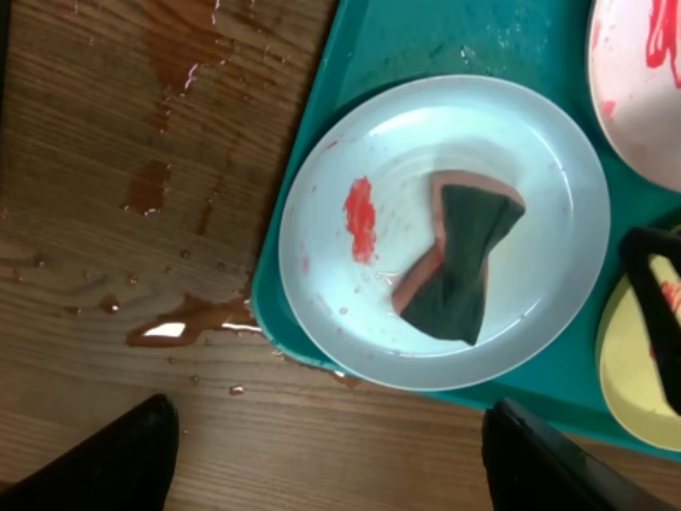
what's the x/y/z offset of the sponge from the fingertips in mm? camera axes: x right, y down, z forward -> (77, -61, 147)
